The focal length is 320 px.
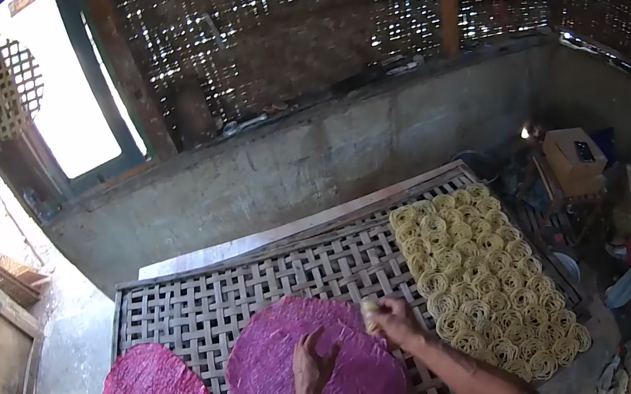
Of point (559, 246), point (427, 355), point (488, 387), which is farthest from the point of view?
point (559, 246)

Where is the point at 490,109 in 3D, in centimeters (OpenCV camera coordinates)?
(109.5, -53.0, 171.6)

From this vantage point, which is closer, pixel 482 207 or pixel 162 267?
pixel 482 207

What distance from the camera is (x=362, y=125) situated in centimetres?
143.5

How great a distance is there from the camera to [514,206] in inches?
58.50

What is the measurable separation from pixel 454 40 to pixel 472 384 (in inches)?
62.36

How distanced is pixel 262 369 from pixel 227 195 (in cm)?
91.0

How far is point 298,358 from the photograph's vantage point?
0.528 meters

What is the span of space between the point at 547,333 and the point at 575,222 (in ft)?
3.903

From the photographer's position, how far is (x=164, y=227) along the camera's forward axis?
1.324 m

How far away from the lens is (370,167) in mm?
1615

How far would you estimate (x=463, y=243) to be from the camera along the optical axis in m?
0.741

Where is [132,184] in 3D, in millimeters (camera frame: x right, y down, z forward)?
(-753, -39, 1156)

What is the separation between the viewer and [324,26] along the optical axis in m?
1.165

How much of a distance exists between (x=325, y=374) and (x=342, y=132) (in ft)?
3.595

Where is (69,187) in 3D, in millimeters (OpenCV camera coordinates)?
(-1017, -16, 1027)

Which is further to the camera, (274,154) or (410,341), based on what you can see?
(274,154)

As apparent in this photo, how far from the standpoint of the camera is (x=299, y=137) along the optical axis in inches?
52.98

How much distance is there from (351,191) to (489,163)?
823 millimetres

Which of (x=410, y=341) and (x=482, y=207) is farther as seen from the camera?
(x=482, y=207)

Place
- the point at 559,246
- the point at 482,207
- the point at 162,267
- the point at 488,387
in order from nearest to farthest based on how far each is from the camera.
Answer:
the point at 488,387 → the point at 482,207 → the point at 162,267 → the point at 559,246

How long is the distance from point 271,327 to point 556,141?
4.196 feet

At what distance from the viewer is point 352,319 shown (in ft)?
2.225
